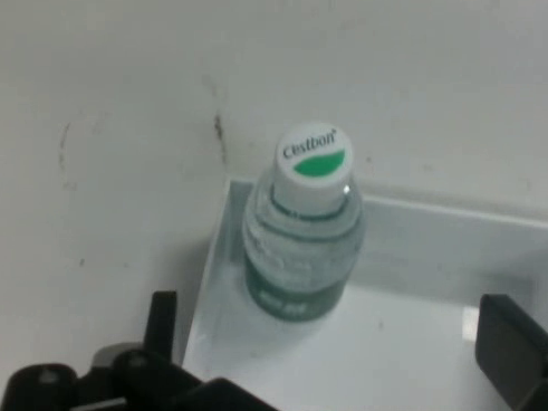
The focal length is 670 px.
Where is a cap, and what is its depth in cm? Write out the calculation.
Location: (315, 152)
Edges: (306, 215), (319, 122)
Size in pixels = √((319 − 306)² + (215 − 122)²) = 94 px
Actual size ≈ 4.5 cm
Distance = focal length × actual size ÷ size in pixels = 670 × 4.5 ÷ 94 = 32.1 cm
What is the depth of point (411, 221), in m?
0.40
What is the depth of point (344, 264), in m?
0.36
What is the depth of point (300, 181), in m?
0.30
